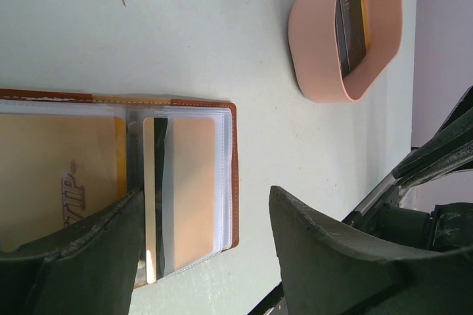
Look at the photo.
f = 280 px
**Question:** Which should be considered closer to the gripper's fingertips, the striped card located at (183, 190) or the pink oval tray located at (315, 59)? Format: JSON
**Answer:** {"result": "striped card"}

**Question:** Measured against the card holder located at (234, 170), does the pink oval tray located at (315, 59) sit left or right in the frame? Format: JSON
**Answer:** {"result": "right"}

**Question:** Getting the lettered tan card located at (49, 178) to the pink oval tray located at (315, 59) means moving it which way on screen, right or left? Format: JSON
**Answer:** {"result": "right"}

